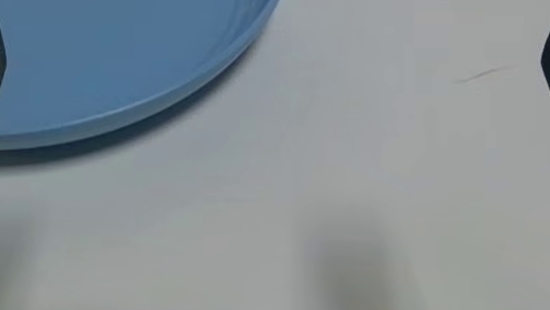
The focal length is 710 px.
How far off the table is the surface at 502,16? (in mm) 0 millimeters
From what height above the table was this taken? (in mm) 185 millimeters
